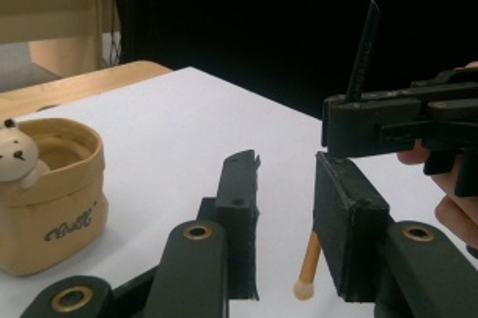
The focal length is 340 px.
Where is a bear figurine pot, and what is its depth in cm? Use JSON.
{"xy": [40, 211], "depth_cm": 20.2}
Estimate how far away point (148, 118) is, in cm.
42.7
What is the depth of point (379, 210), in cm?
7.6
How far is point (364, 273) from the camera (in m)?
0.08
